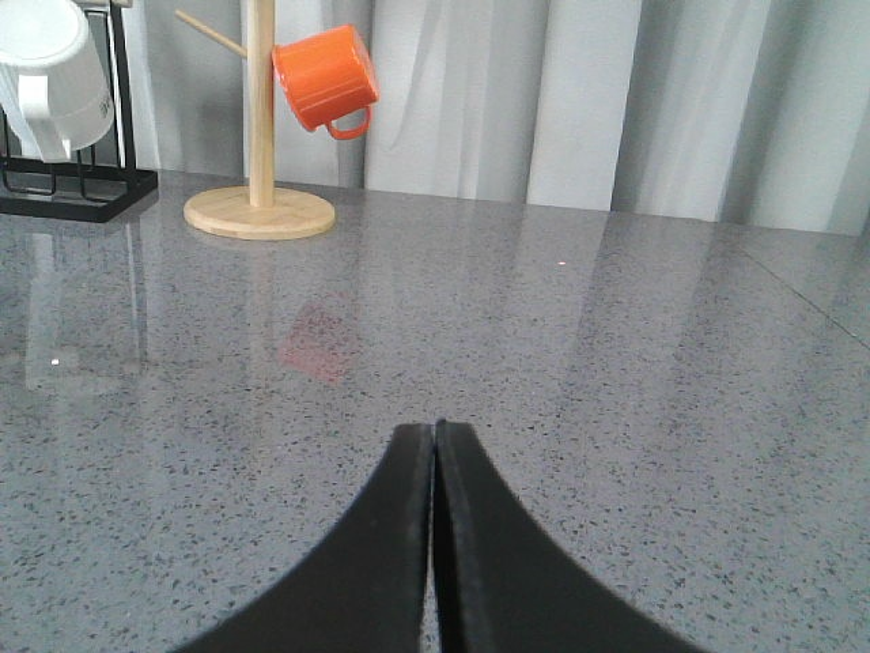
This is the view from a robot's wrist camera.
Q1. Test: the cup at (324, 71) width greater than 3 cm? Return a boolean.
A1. true

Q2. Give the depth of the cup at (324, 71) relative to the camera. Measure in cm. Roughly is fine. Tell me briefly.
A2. 54 cm, roughly.

